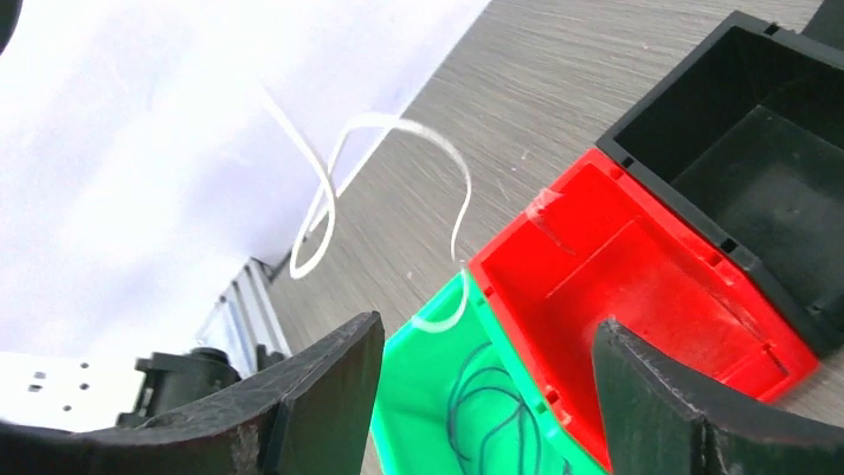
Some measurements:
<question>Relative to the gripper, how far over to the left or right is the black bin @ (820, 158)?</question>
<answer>Looks like 8.4 inches to the right.</answer>
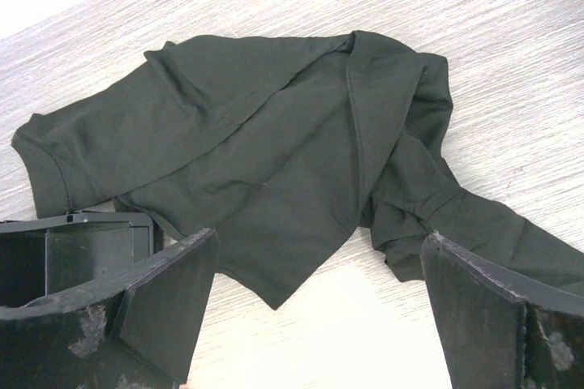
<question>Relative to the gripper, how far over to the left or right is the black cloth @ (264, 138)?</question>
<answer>Looks like 2.2 inches to the left.</answer>
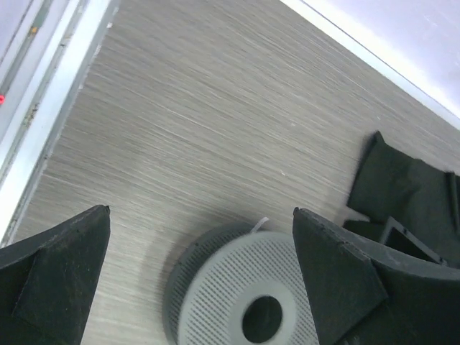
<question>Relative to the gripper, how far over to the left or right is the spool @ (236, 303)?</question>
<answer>Looks like 1.4 inches to the right.</answer>
